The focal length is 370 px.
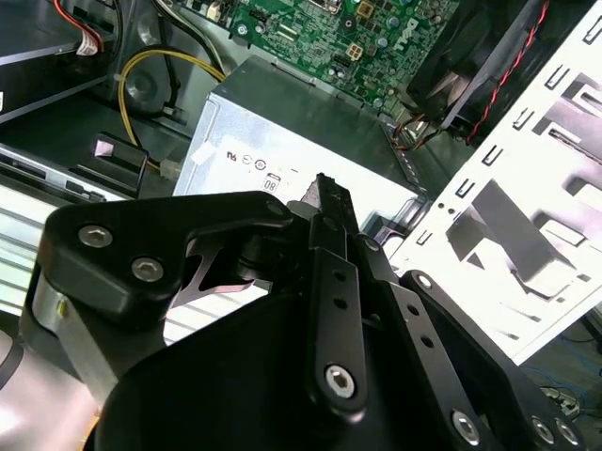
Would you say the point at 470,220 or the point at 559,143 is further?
the point at 470,220

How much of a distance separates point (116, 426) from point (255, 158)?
0.177 meters

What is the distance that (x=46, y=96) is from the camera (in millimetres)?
256

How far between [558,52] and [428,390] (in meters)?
0.173

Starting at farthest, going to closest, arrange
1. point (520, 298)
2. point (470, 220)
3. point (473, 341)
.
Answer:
1. point (520, 298)
2. point (470, 220)
3. point (473, 341)

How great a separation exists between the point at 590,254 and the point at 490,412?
17.95 inches

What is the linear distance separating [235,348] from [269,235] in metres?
0.045

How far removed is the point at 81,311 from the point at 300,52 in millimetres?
295

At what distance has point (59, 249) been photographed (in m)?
0.069

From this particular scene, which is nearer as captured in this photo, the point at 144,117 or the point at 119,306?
the point at 119,306

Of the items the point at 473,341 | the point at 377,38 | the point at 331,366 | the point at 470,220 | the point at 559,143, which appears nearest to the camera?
the point at 331,366

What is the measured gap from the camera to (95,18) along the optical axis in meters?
0.309

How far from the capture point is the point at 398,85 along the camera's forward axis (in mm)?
324

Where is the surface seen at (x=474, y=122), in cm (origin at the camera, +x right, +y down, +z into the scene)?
(9.3, -5.4, 19.7)

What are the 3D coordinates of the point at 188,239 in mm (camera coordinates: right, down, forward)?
(-26, 4, 87)

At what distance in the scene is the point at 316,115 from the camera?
10.26 inches

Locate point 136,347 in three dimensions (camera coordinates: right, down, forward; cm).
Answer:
(-3.1, 2.3, 7.0)

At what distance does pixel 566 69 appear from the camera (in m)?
0.169

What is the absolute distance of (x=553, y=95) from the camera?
0.175 meters

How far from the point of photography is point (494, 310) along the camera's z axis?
1.583ft

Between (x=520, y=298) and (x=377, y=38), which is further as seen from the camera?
(x=520, y=298)

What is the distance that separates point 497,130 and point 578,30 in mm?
50

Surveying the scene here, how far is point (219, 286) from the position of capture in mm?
103
